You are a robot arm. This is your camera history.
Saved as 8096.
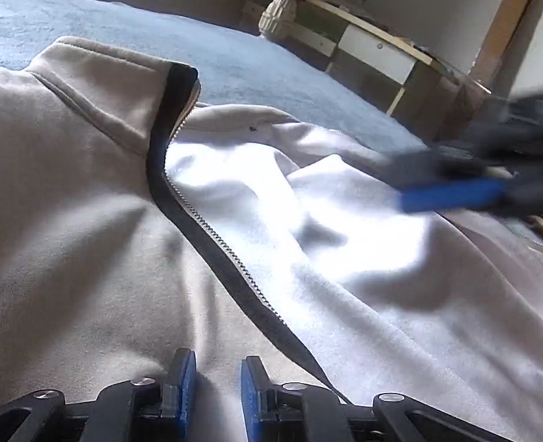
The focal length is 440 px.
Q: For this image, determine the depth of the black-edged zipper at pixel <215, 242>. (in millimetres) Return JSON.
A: {"answer_mm": 208}
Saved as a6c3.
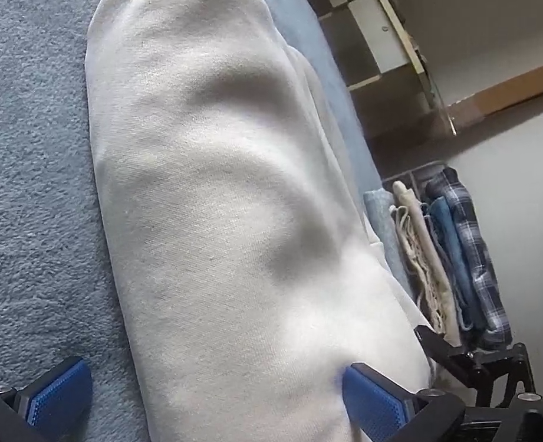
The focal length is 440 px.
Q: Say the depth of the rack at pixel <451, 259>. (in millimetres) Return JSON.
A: {"answer_mm": 522}
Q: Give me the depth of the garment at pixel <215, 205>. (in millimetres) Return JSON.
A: {"answer_mm": 142}
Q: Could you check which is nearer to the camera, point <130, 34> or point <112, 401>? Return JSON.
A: {"answer": "point <112, 401>"}
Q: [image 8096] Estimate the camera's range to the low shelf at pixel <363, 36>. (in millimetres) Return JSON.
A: {"answer_mm": 1385}
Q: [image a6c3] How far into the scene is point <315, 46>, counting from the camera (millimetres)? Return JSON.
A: {"answer_mm": 684}
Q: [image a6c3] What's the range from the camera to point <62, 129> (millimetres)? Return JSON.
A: {"answer_mm": 154}
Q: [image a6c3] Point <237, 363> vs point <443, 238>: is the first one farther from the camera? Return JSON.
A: {"answer": false}
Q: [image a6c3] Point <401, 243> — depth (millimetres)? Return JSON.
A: {"answer_mm": 559}
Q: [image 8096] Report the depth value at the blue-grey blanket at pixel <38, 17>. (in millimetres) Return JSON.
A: {"answer_mm": 431}
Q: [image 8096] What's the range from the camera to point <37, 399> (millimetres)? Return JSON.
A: {"answer_mm": 81}
